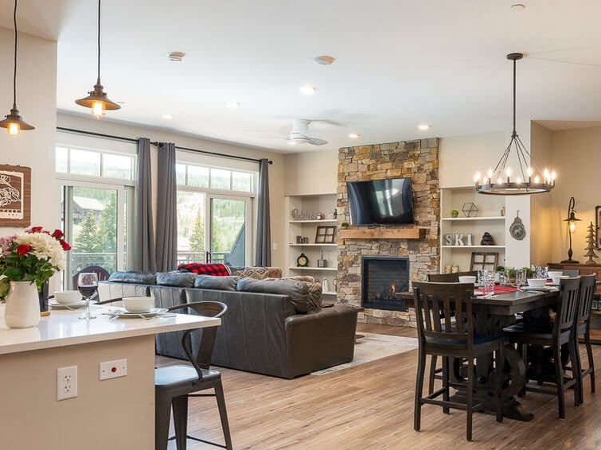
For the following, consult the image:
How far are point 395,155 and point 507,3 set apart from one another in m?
5.53

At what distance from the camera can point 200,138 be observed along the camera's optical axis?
9784 mm

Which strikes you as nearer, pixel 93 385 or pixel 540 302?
pixel 93 385

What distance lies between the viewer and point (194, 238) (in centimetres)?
977

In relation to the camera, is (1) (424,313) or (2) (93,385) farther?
(1) (424,313)

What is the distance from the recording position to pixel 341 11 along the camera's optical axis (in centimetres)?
436

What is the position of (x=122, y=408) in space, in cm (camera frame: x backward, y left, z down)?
(-255, 69, 74)

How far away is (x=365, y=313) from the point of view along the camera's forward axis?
382 inches

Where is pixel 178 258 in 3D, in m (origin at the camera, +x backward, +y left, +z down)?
(-9.50, 1.75, 0.53)

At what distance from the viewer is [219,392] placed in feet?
9.85

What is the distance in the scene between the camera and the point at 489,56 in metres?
5.21

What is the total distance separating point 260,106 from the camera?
24.5 feet

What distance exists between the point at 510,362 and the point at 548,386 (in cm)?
93

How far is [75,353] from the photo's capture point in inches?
95.3

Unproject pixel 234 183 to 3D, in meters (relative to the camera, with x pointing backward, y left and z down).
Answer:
(-10.46, 1.02, -0.67)

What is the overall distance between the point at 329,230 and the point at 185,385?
7916 millimetres

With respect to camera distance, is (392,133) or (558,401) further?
(392,133)

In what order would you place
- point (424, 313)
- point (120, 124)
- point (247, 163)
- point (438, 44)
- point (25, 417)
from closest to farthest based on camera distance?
point (25, 417)
point (424, 313)
point (438, 44)
point (120, 124)
point (247, 163)

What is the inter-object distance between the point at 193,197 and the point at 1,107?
4.90m

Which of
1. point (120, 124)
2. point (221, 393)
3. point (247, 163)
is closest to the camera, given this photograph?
point (221, 393)

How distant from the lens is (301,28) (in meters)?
4.74

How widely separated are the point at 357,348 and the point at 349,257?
10.3 ft

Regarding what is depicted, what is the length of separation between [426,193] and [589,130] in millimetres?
2511
